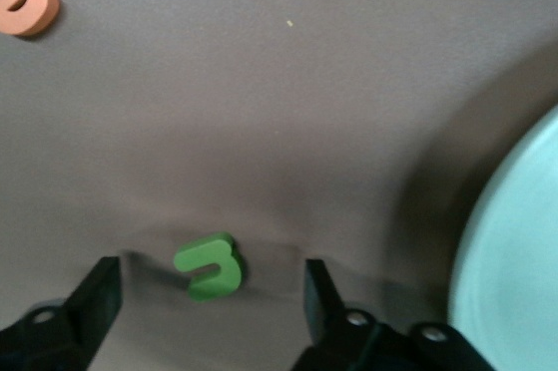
> What move do the gripper fingers need, in their own frame, to reach the blue plate at pixel x=503, y=306, in inches?
4.5 inches right, 0.2 inches down and 0.6 inches back to get there.
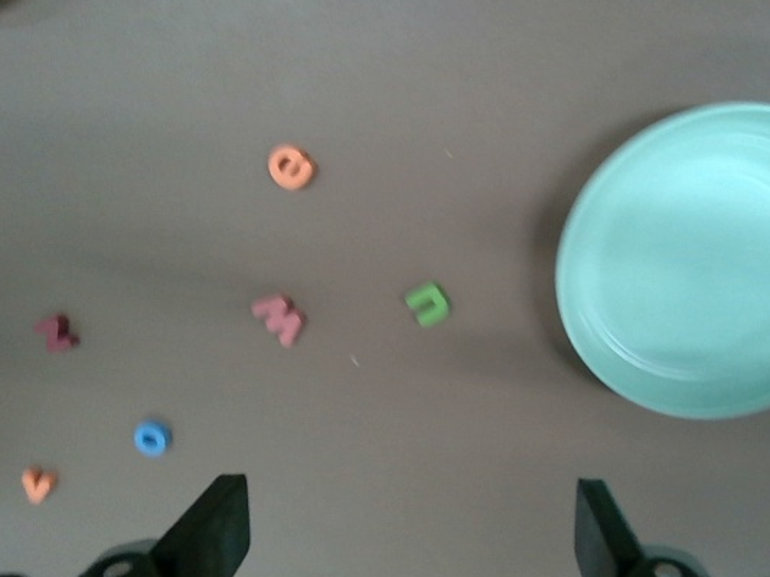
> What move do the gripper fingers need, in their own frame, to reach the green plate at pixel x=724, y=267, in inches?
7.4 inches right, 2.0 inches up and 7.9 inches forward to get there.
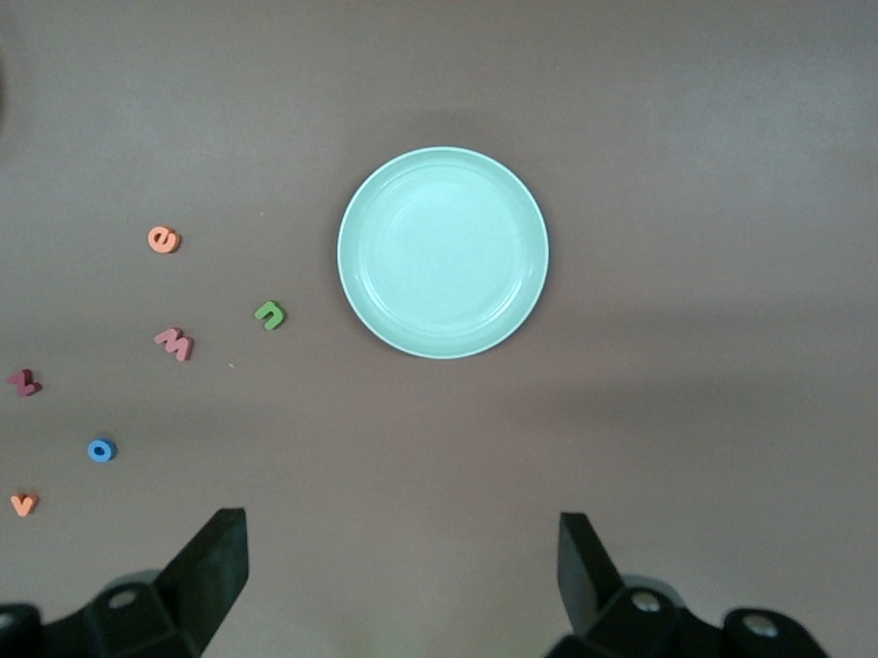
> What move do the gripper fingers need, in their own frame, to reach the blue plate at pixel x=443, y=243, in inches?
0.6 inches right, 4.1 inches up and 14.5 inches forward to get there.
